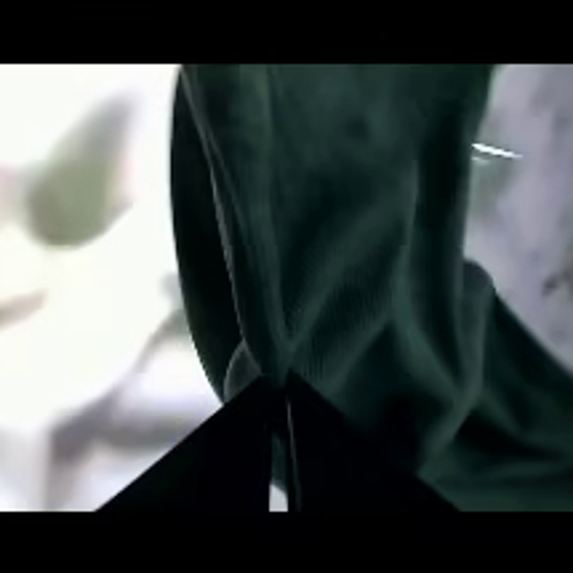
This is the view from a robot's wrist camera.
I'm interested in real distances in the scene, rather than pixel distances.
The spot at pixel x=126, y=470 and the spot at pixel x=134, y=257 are 10.8 centimeters apart.
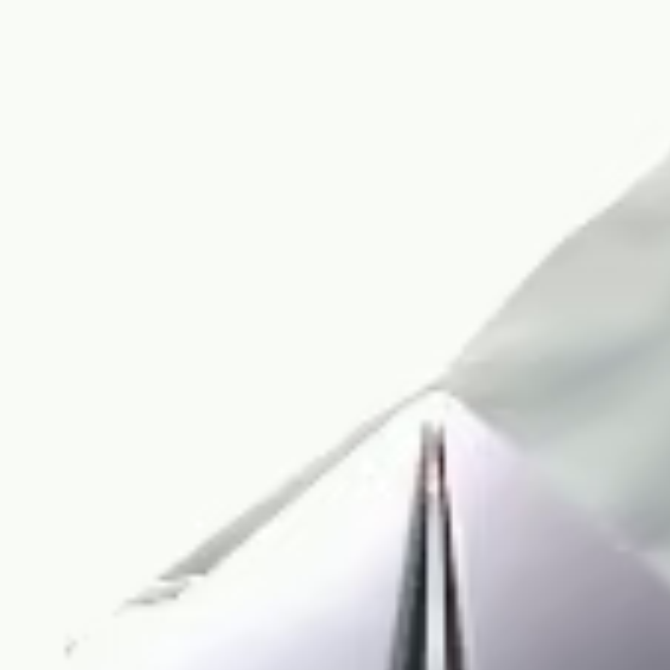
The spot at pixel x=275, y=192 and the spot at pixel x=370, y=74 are 3.5 centimeters apart.
